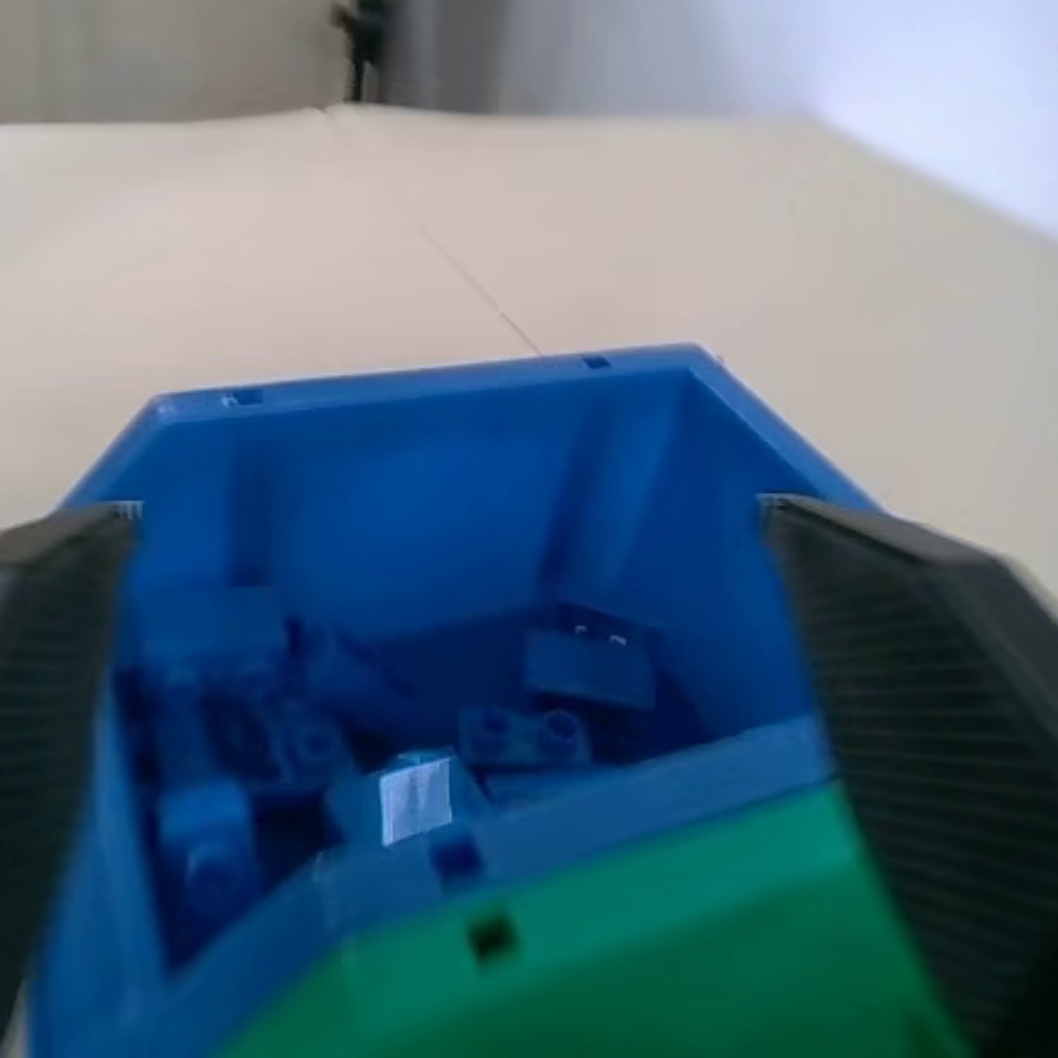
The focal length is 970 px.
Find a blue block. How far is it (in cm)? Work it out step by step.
Pixel: (499, 740)
Endpoints: (460, 738), (587, 738)
Span in the image = 587 - 460 = 127 px
Physical span ≈ 3.0 cm
Depth = focal length * physical span / span in the image = 970 * 3.0 / 127 = 22.9 cm
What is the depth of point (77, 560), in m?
0.084
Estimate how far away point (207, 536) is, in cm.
21.8
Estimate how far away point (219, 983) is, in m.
0.123
